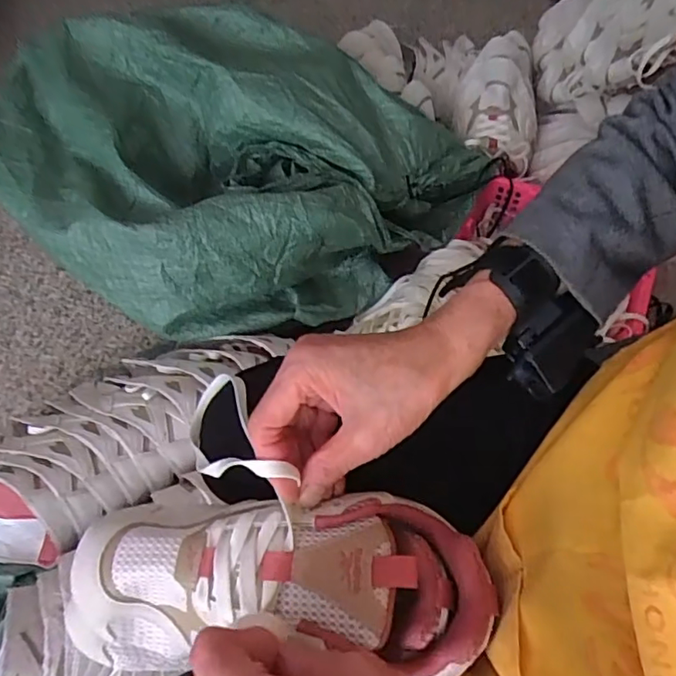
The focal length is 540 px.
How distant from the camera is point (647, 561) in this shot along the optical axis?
0.23m

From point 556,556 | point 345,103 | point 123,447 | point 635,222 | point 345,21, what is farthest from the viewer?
point 345,21

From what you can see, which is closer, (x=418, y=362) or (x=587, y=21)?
(x=418, y=362)

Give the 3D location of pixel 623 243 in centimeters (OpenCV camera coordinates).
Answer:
(17.3, -5.8, 32.7)

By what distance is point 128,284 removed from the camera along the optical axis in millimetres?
650

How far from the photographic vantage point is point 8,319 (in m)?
0.85

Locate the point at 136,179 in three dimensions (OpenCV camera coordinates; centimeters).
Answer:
(-24.2, -19.2, 64.2)

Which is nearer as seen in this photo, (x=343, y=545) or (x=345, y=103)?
(x=343, y=545)

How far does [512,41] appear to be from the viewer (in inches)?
30.94

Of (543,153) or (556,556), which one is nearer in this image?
(556,556)

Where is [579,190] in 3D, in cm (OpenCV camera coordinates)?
(14.7, -9.0, 32.7)

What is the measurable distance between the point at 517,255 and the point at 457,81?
0.67m

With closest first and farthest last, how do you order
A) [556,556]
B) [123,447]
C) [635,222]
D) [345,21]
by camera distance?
[556,556] < [635,222] < [123,447] < [345,21]

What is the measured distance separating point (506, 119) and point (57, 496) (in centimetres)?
79.0

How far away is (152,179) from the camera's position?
27.12 inches

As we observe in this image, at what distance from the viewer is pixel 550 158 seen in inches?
33.69

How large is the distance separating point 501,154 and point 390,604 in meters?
0.73

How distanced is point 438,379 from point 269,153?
529 millimetres

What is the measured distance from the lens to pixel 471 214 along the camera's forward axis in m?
0.84

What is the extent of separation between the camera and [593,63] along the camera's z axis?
701 mm

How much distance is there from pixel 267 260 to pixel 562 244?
426 millimetres

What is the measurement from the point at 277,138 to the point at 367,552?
566 millimetres

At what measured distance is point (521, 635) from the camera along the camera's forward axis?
28.6 centimetres
